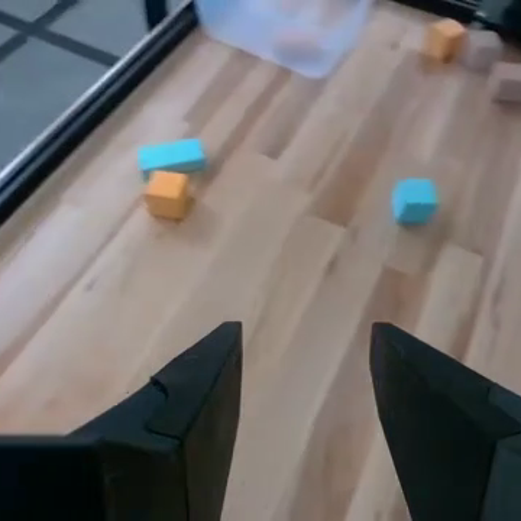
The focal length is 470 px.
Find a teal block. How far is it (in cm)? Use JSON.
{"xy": [414, 200], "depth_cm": 41.5}
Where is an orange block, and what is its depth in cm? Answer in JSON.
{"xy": [167, 188], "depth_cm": 41.1}
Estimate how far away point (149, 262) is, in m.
0.41
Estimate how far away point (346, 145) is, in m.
0.49
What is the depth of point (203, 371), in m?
0.08
